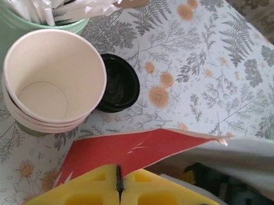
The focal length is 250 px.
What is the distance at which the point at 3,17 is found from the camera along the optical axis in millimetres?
219

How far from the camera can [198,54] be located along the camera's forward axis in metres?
0.522

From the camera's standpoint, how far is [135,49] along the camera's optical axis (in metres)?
0.455

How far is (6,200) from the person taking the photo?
0.301 metres

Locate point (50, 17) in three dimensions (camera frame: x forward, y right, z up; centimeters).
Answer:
(20.3, -7.3, 7.2)

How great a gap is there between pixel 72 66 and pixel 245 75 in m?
0.433

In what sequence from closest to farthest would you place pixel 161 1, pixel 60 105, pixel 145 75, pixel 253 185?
pixel 253 185, pixel 60 105, pixel 145 75, pixel 161 1

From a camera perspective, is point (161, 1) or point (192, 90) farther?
point (161, 1)

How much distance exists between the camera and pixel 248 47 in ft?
1.976

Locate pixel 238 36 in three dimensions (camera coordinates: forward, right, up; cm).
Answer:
(59.8, 23.6, 15.4)

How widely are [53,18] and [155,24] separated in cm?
30.2

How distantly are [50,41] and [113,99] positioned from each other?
17.0 cm

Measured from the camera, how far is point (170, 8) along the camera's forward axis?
526 mm

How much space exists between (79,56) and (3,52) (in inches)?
4.47

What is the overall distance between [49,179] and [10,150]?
0.208 ft

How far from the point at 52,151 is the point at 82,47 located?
0.563 feet

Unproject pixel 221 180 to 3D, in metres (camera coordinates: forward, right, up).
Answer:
(0.242, 0.076, -0.071)

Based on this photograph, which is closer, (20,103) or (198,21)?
(20,103)

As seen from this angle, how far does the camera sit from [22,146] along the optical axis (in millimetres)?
326

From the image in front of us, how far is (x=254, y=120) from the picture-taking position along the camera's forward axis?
1.766 ft

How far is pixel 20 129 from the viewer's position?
1.075 ft

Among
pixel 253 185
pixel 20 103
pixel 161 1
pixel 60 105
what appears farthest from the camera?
pixel 161 1

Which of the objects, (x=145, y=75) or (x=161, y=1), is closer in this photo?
(x=145, y=75)
